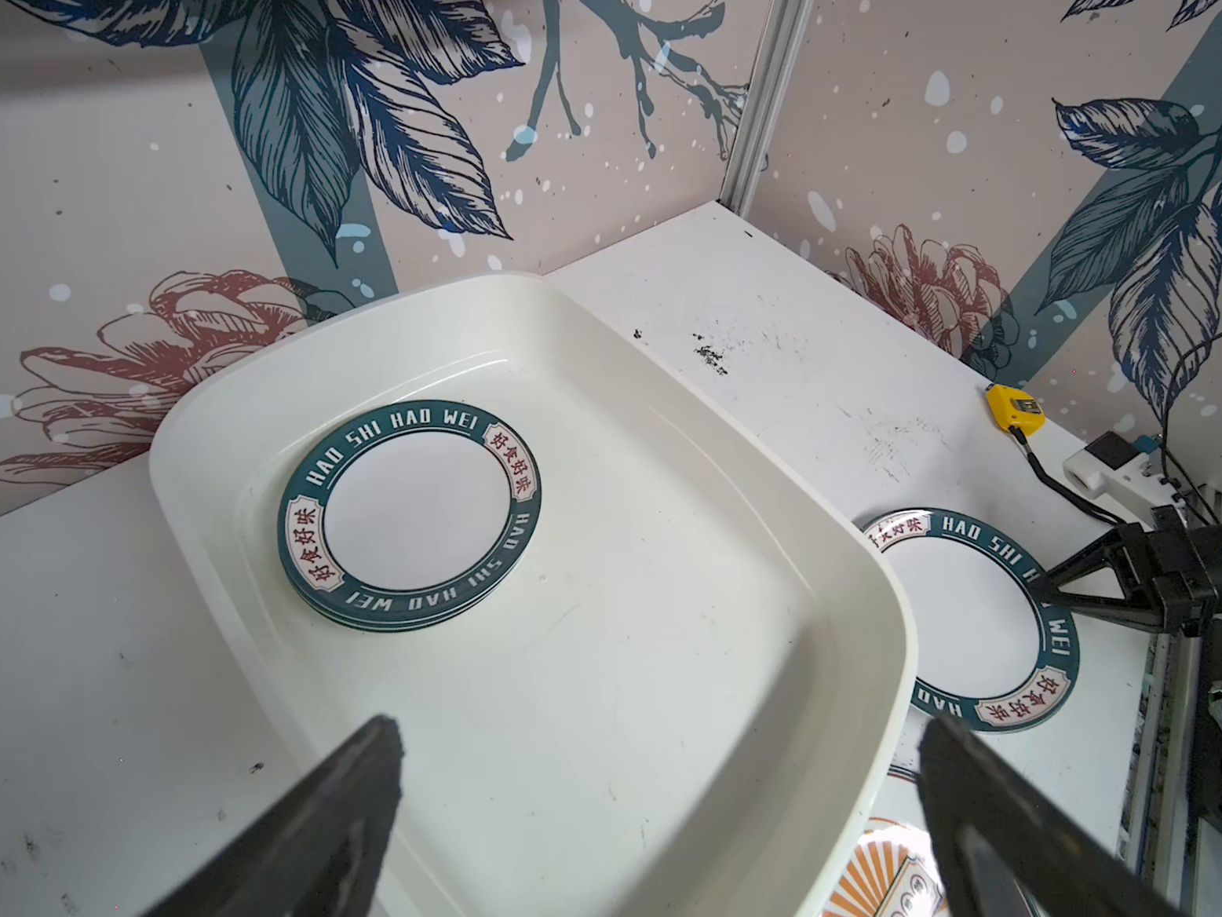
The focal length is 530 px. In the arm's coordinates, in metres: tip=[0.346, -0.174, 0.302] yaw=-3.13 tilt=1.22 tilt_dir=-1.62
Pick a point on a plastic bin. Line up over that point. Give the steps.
Plastic bin: pixel (643, 692)
Where the gripper would land: (575, 882)
Offset right in the picture: about 0.036 m
Offset up in the picture: about 0.099 m
Picture right, in the arm's axes = (cos(yaw), sin(yaw)) = (cos(-3.13), sin(-3.13)) = (-1.000, -0.012)
Picture up, in the arm's axes = (-sin(yaw), cos(yaw)) = (0.012, -1.000)
Move = offset right * picture right + offset up * picture up = 0.036 * (-1.000, -0.012) + 0.099 * (0.012, -1.000) = (-0.035, -0.099) m
Target = tip + move = (0.346, -0.174) + (-0.035, -0.099) = (0.311, -0.273) m
Length of the move = sqrt((-0.035)^2 + (-0.099)^2) = 0.105 m
Lined up to begin with (within 0.02 m)? 0.105 >= 0.02, so no
